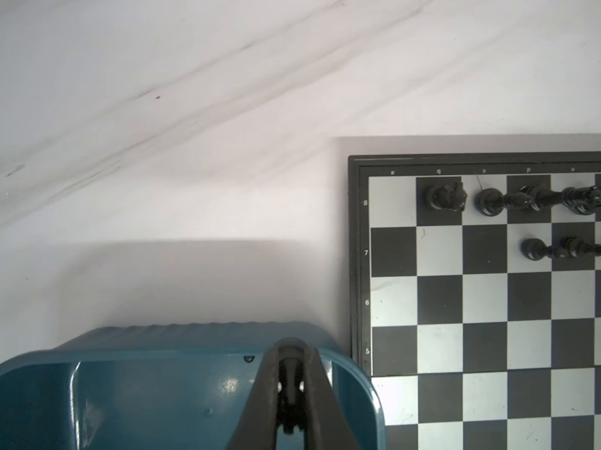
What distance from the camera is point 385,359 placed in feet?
0.652

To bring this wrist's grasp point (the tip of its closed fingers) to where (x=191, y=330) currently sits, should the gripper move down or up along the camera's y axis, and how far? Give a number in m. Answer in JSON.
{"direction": "down", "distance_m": 0.023}

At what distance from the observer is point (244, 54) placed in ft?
0.660

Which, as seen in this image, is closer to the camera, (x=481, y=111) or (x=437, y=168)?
(x=437, y=168)

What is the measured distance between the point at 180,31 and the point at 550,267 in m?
0.341

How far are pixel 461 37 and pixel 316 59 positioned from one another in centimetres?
12.4

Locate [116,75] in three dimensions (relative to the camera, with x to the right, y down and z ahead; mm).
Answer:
(-148, -113, 195)

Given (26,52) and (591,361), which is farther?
(591,361)

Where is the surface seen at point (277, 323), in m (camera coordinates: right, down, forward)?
(-0.019, 0.072, 0.202)

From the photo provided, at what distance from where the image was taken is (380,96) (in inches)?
8.28

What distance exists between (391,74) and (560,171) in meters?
0.148

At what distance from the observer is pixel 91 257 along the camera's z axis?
0.654 feet

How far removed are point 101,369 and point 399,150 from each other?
0.969ft

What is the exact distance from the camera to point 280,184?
0.678 feet

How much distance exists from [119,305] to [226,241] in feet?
0.328

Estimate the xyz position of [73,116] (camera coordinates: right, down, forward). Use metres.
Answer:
(-0.182, -0.081, 0.194)

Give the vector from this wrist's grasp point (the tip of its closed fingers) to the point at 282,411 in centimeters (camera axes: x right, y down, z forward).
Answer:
(-0.1, 0.5, -1.6)

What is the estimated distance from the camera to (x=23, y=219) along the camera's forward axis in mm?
194

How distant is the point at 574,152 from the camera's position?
202 mm

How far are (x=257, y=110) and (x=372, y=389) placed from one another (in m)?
0.200

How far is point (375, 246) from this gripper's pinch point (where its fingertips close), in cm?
12.1

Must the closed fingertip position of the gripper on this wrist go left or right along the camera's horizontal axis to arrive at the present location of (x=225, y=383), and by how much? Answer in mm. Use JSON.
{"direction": "left", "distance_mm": 58}

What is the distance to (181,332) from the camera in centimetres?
17.6

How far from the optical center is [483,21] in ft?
0.703
